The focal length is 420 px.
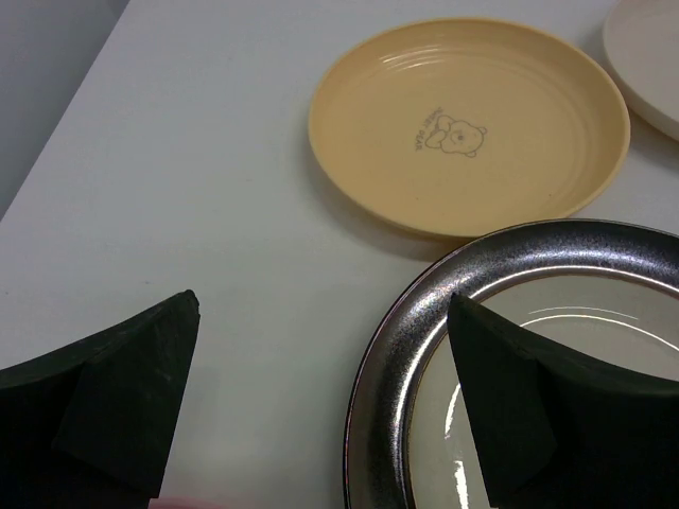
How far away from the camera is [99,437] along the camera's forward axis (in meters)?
0.087

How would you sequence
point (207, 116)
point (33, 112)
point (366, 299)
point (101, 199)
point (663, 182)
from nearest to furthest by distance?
point (366, 299)
point (663, 182)
point (101, 199)
point (207, 116)
point (33, 112)

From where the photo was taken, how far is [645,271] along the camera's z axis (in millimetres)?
203

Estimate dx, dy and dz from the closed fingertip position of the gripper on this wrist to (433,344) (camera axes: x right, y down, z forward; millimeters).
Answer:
(50, 24, 49)

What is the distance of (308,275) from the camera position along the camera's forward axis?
0.243 m

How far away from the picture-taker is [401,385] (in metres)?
0.188

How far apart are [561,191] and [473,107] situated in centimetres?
9.2

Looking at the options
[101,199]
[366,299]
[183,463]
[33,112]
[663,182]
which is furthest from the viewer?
[33,112]

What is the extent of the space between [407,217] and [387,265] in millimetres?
35

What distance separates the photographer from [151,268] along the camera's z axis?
256 millimetres

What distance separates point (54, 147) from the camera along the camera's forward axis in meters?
0.325

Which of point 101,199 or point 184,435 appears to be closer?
point 184,435

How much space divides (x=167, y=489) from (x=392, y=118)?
264 millimetres

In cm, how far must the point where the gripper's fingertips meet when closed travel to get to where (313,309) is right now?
8.4

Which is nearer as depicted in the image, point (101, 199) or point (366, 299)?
point (366, 299)

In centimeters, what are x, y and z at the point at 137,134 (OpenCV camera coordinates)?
(-16.2, -9.5, 32.4)

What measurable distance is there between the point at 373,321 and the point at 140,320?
13.3cm

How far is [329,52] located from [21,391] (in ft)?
1.150

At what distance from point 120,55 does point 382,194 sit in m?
0.302

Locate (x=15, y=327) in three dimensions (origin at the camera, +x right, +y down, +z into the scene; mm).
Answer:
(-195, 43, 244)

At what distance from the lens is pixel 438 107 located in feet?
0.998

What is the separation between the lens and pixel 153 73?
0.365 meters

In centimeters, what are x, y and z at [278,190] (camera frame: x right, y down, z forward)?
(-4.4, -4.4, 27.9)

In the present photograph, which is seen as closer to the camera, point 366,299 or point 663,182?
point 366,299

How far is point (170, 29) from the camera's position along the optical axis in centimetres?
40.1

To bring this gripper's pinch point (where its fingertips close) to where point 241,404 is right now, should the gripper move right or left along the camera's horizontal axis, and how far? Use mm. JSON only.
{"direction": "left", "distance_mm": 45}

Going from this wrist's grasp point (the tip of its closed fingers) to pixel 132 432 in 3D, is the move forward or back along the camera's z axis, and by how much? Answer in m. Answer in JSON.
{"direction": "back", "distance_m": 0.049}
